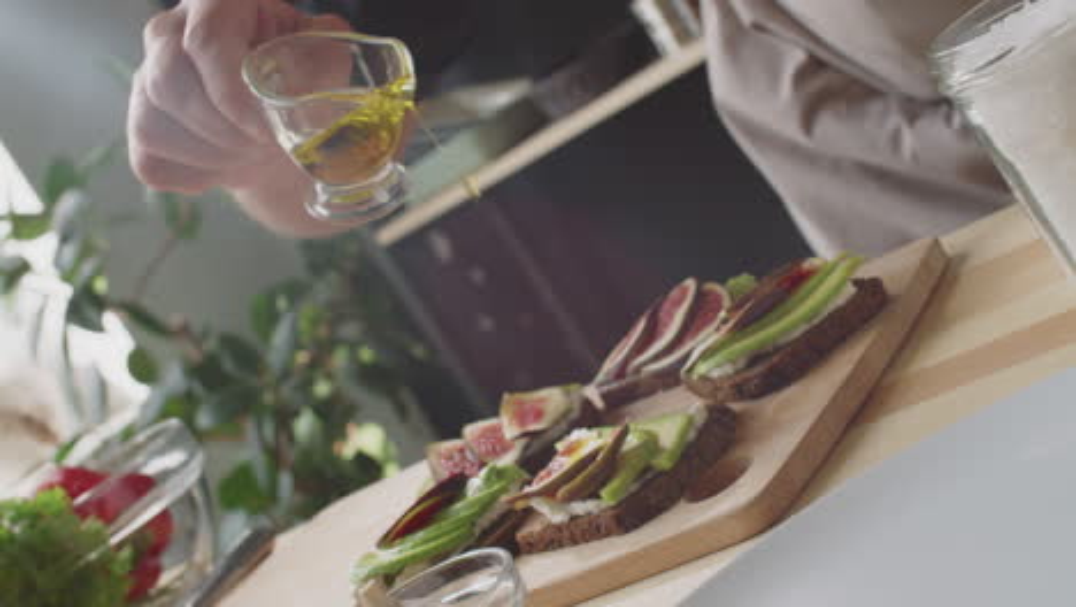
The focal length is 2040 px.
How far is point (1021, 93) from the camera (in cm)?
74.4
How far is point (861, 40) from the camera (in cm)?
120.0
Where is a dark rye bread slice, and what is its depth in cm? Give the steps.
Location: (640, 497)
Opposite edges: (523, 552), (734, 435)
Size in the image = √((734 − 523)² + (552 − 435)²) = 241 px
True size ≈ 10.9 cm
Distance = focal length × true size ÷ size in the image = 2040 × 10.9 ÷ 241 = 92.3 cm
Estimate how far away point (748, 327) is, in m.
0.99
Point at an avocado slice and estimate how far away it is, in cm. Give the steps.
Location: (785, 318)
Opposite edges: (695, 375), (861, 263)
Size in the image = √((861 − 695)² + (375 − 263)²) = 200 px
True size ≈ 9.6 cm
Distance = focal length × true size ÷ size in the image = 2040 × 9.6 ÷ 200 = 97.9 cm
